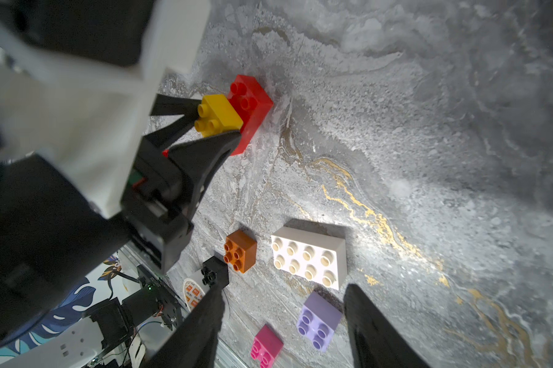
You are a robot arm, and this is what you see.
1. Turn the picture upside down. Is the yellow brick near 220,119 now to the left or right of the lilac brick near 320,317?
right
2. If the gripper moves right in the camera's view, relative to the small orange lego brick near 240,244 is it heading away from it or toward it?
away from it
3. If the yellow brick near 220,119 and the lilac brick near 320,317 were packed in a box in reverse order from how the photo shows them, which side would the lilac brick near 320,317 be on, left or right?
left
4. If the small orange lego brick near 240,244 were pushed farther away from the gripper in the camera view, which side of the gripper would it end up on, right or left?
left
